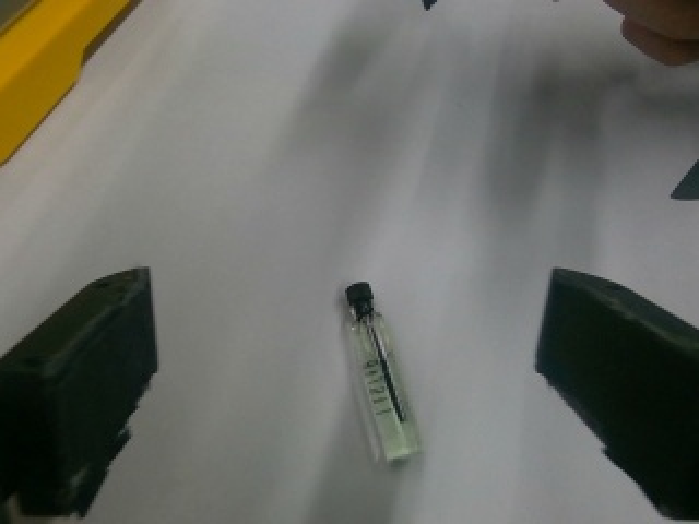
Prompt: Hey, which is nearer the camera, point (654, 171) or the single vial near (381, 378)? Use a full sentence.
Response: Between the single vial near (381, 378) and point (654, 171), the nearer to the camera turns out to be the single vial near (381, 378).

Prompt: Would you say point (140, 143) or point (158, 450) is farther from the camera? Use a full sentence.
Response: Of point (140, 143) and point (158, 450), the one with the larger depth is point (140, 143).

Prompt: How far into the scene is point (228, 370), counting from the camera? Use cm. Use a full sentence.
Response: The estimated depth of point (228, 370) from the camera is 13.8 centimetres.

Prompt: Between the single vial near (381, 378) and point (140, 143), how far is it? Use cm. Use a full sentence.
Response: A straight line from point (140, 143) to the single vial near (381, 378) would be 12.4 centimetres long.

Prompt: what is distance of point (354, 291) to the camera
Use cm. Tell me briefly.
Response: Looking through the camera, point (354, 291) is about 14.9 centimetres away.

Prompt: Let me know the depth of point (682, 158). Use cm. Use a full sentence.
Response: From the viewpoint of this photo, point (682, 158) is 22.3 centimetres away.

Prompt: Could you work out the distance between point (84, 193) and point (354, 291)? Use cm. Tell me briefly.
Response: Between point (84, 193) and point (354, 291), the distance is 10.1 centimetres.

